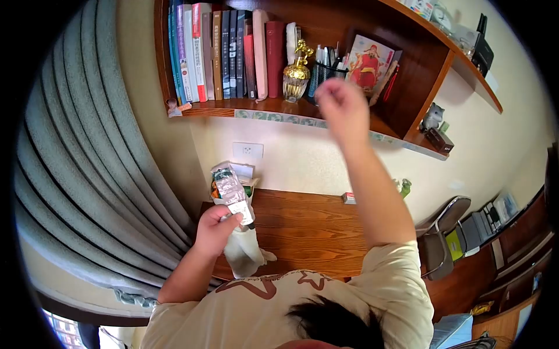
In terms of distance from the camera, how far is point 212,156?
720 millimetres

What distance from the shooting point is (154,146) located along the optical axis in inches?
19.80

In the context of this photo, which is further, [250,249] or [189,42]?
[250,249]

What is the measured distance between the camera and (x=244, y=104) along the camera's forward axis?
14.96 inches

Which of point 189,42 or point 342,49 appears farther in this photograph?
point 342,49

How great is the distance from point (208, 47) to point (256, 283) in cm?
48.6

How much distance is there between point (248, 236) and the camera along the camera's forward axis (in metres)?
0.362

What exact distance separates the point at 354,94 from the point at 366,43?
28.3 centimetres

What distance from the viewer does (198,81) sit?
299 mm

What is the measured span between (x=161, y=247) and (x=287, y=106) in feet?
1.843

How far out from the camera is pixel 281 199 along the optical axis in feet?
2.980

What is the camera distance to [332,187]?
870 mm

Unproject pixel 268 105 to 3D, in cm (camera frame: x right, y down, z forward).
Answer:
(-4.5, -19.1, 38.9)

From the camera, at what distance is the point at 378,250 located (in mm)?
287

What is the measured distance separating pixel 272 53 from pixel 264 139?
380 mm

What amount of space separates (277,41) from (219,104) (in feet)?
0.642

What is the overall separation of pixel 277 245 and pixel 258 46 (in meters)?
0.725

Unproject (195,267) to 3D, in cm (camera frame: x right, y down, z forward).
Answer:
(-17.4, 15.3, 27.6)

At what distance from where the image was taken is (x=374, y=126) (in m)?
0.491

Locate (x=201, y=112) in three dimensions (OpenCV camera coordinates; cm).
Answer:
(-18.8, -16.0, 33.2)
